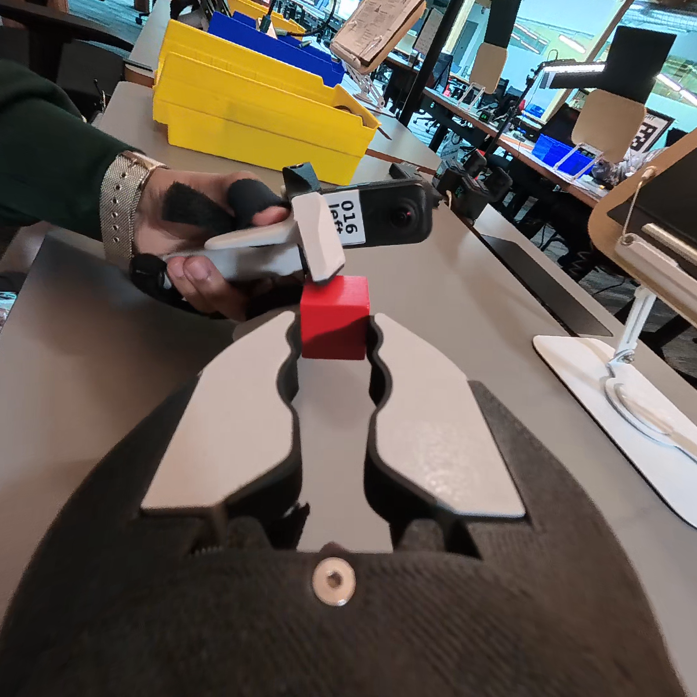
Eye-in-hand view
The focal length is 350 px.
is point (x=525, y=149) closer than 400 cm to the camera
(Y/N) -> Y
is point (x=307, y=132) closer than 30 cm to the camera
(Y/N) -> N
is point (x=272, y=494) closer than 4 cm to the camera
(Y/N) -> N
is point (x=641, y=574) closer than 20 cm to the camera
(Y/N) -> N
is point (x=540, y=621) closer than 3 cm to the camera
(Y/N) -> N
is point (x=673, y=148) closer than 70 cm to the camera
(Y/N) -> Y
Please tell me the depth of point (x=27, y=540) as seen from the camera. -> about 14.7 cm
